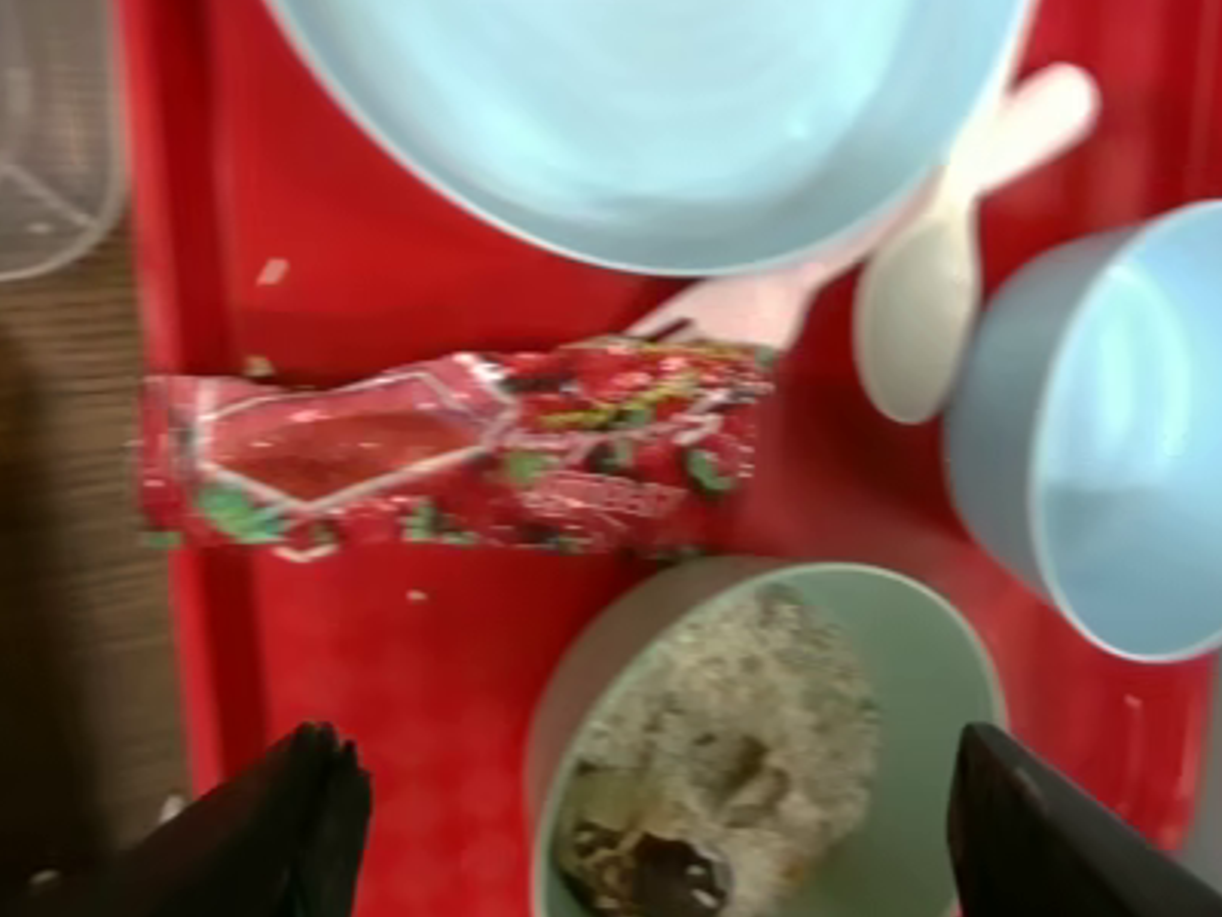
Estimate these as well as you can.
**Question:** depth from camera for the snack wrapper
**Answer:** 22.1 centimetres

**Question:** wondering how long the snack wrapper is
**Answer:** 13.3 centimetres

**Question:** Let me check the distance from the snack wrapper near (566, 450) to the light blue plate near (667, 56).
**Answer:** 9.1 centimetres

